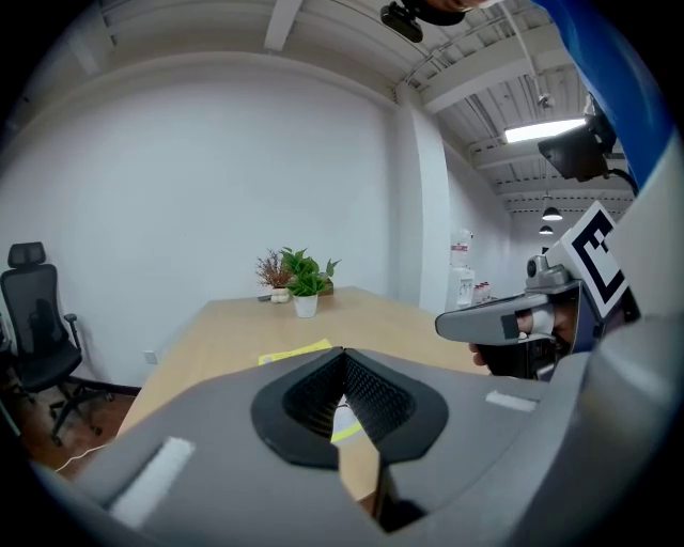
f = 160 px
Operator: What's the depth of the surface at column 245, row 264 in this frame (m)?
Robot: About 0.898 m from the camera.
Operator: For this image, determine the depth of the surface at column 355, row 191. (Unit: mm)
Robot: Roughly 1207 mm.
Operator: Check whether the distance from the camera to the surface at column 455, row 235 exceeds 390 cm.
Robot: No
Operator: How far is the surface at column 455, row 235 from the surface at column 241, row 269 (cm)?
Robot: Around 225.4 cm, point to point.
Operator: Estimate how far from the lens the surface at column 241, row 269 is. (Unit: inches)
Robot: Depth: 35.0 in.
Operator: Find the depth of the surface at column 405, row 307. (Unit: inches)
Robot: The camera is 30.6 in from the surface at column 405, row 307.
